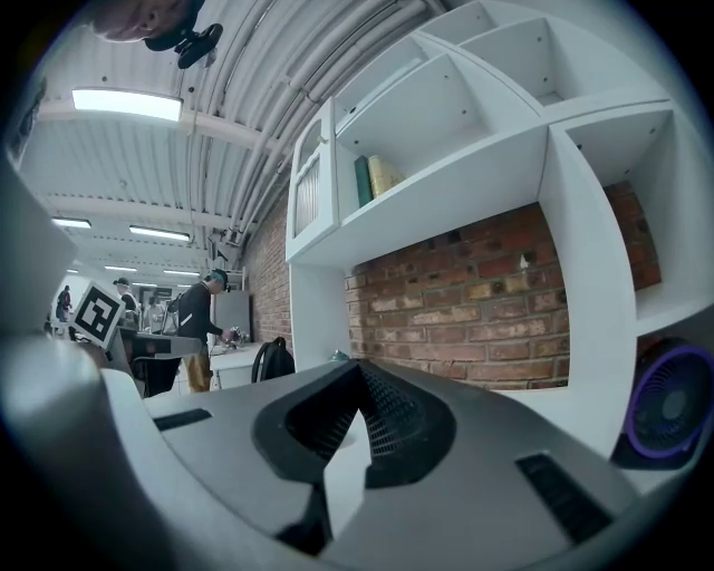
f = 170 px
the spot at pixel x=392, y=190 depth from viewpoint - 0.279 metres
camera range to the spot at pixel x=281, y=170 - 1.513 metres
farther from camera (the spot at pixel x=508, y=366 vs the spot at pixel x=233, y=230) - The spot at pixel x=233, y=230
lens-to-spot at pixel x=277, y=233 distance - 1.733 metres
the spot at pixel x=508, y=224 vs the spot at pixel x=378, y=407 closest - The spot at pixel x=378, y=407
